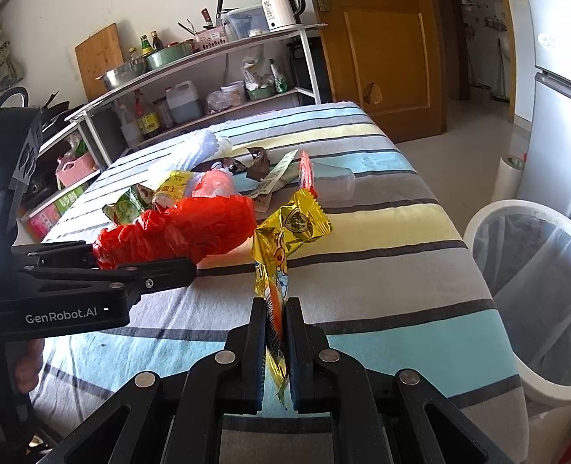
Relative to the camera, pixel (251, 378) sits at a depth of 67 mm.
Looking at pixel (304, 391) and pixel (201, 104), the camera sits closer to pixel (304, 391).
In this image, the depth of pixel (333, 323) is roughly 133 mm.
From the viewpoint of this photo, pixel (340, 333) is 128 mm away.
